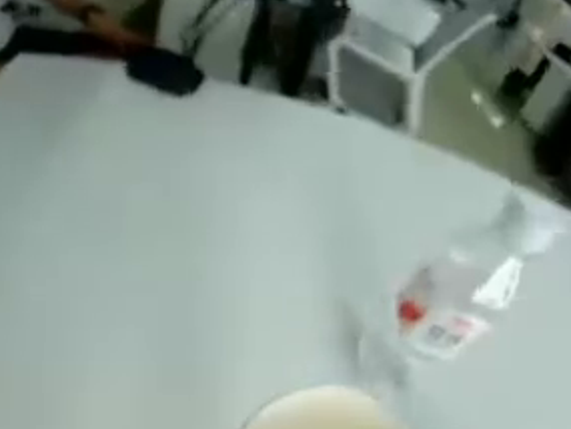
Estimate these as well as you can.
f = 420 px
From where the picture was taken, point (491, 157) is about 268.4 centimetres away.
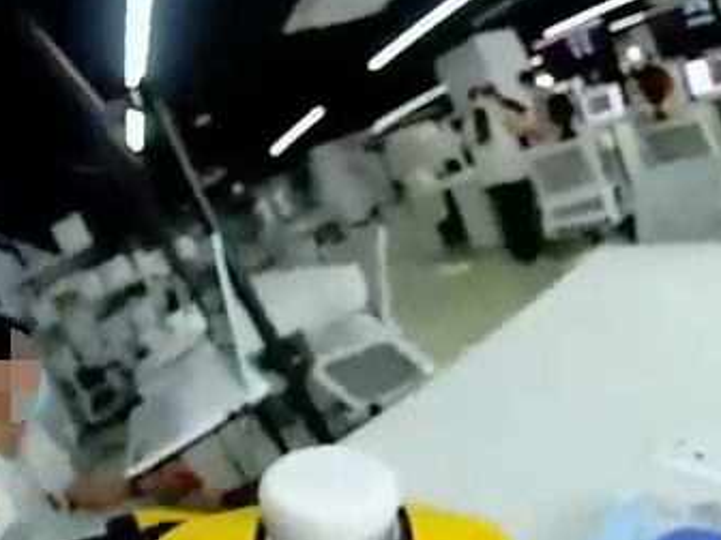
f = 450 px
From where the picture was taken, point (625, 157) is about 309.8 centimetres away.
